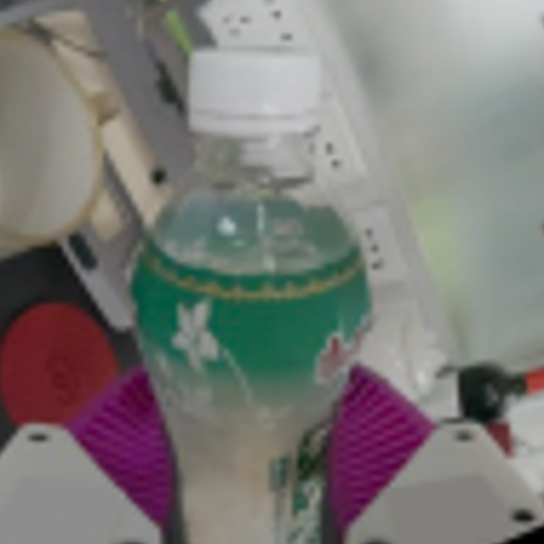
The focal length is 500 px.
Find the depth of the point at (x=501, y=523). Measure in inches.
2.9

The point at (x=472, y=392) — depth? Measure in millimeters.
493

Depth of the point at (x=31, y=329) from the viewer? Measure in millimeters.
246

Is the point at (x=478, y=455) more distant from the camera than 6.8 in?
no

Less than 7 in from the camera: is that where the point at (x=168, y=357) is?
yes

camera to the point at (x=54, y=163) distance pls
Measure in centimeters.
21.1

